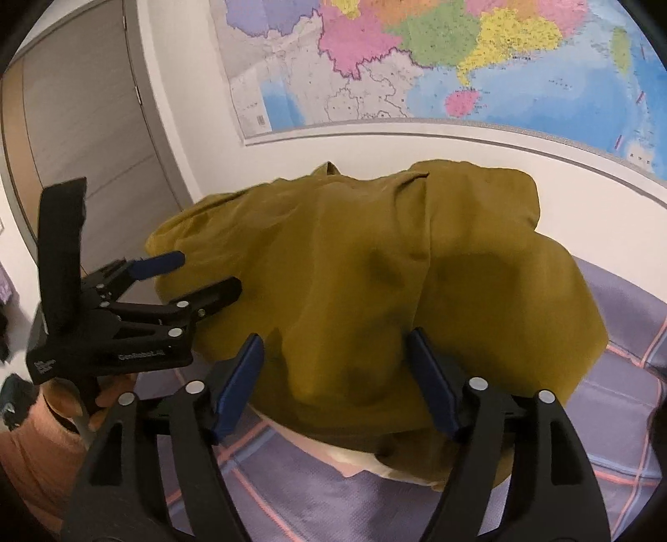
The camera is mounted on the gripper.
how far away is point (141, 264) from the camera in this shot
Answer:
about 189 mm
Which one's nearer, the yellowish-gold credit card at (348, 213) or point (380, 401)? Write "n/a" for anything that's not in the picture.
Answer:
n/a
Point (201, 173) is how far from the camera?
Answer:
about 964 mm
